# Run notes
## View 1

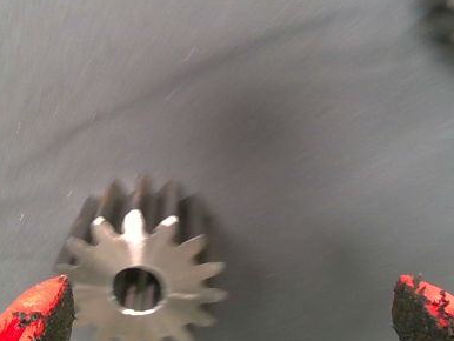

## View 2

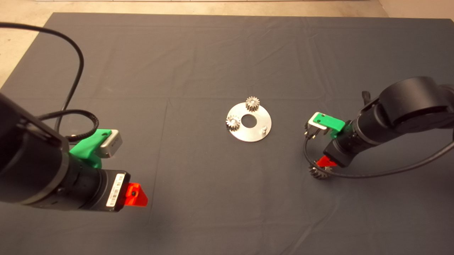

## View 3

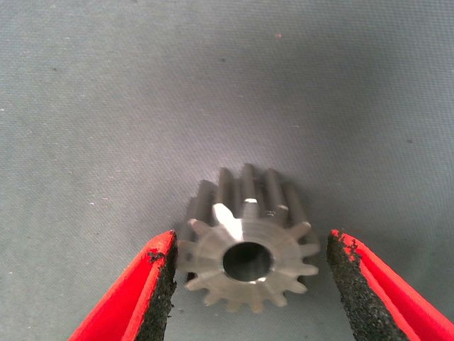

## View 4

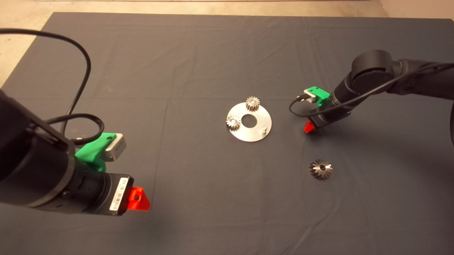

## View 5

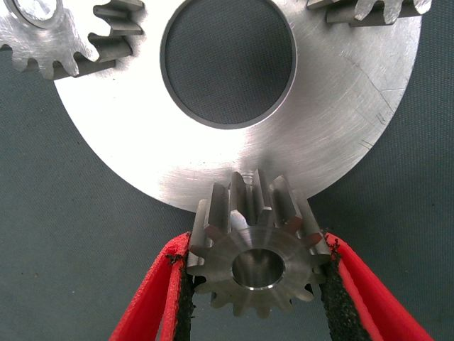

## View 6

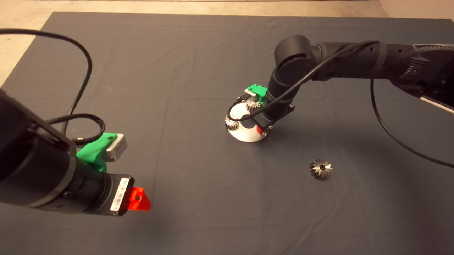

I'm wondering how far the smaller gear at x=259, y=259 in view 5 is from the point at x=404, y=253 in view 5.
Going straight from the point at x=404, y=253 in view 5 to the smaller gear at x=259, y=259 in view 5 covers 4.3 inches.
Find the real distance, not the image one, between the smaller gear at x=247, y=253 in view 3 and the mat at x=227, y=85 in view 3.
Straight-line distance, the smaller gear at x=247, y=253 in view 3 to the mat at x=227, y=85 in view 3: 2.2 inches.
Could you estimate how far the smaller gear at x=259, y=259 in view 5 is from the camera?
The z-distance from the camera to the smaller gear at x=259, y=259 in view 5 is 3.3 inches.
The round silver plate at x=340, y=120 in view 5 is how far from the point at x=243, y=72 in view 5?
Between the point at x=243, y=72 in view 5 and the round silver plate at x=340, y=120 in view 5, the distance is 1.7 inches.
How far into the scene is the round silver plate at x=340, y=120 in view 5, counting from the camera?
Seen from the camera, the round silver plate at x=340, y=120 in view 5 lies at a depth of 4.2 inches.
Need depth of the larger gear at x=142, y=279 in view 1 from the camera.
The photo places the larger gear at x=142, y=279 in view 1 at a depth of 5.4 inches.
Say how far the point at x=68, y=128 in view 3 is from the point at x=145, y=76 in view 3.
The distance from the point at x=68, y=128 in view 3 to the point at x=145, y=76 in view 3 is 1.3 inches.
